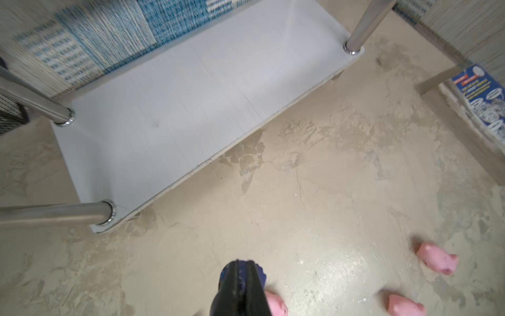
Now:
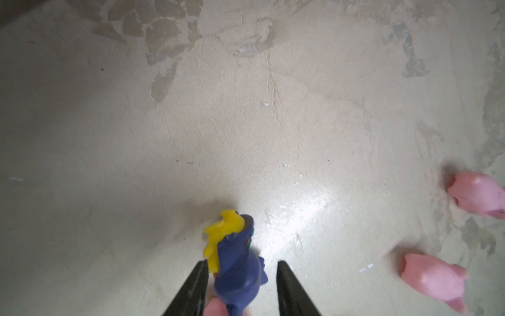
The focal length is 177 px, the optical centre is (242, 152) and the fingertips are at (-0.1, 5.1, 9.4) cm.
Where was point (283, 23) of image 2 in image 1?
[303, 153]
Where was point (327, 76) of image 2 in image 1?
[328, 180]
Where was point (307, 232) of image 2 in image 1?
[321, 270]
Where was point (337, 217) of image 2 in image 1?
[339, 263]
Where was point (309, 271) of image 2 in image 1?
[324, 296]
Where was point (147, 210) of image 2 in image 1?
[237, 246]
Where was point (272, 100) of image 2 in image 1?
[299, 193]
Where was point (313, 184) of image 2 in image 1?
[323, 241]
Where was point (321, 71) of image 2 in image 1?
[324, 178]
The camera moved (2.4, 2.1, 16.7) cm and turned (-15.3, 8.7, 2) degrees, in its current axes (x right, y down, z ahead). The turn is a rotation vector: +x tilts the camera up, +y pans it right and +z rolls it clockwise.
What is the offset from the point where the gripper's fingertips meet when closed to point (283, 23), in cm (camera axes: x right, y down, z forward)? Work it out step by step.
Match in image 1: (303, 153)
Lens distortion: small, but non-square pixels can throw off triangulation
Estimated depth ≈ 16.0 cm
Right of the camera ≈ 3.7 cm
Down from the camera ≈ -11.0 cm
From the fingertips = (right, down, depth) − fingertips = (3.7, -11.0, 16.0) − (-0.1, 5.1, 9.4) = (3.8, -16.1, 6.6) cm
Would the fingertips close on that exact spot? no
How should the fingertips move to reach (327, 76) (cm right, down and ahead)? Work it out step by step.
Match in image 1: (328, 180)
Lens distortion: small, but non-square pixels can throw off triangulation
Estimated depth ≈ 16.5 cm
Right of the camera ≈ 7.9 cm
Down from the camera ≈ -6.7 cm
From the fingertips = (right, down, depth) − fingertips = (7.9, -6.7, 16.5) − (-0.1, 5.1, 9.4) = (8.0, -11.8, 7.1) cm
Would the fingertips close on that exact spot? no
